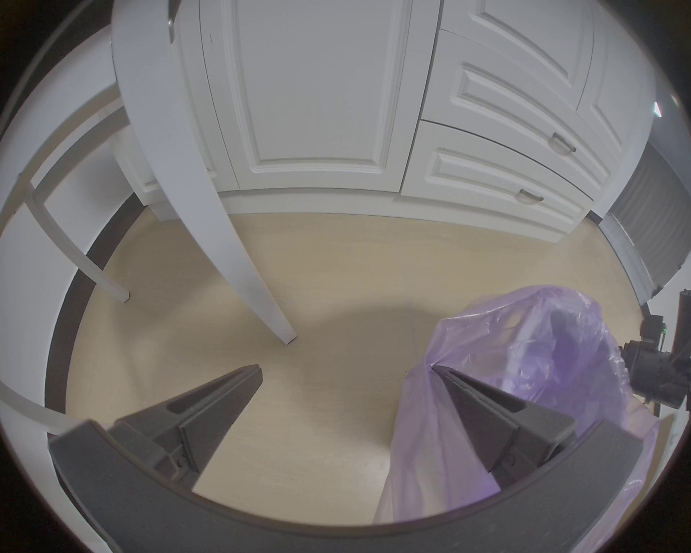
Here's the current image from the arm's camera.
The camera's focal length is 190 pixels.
From the viewpoint of this photo, the spot at x=276, y=269 is 39.2 centimetres away.
From the viewpoint of this photo, the spot at x=352, y=290 is 37.2 centimetres away.
From the viewpoint of this photo, the spot at x=198, y=273 is 37.7 centimetres away.
From the viewpoint of this photo, the spot at x=308, y=427 is 23.5 centimetres away.
From the viewpoint of this photo, the spot at x=275, y=259 is 40.6 centimetres away.
From the viewpoint of this photo, the spot at x=492, y=287 is 38.9 centimetres away.
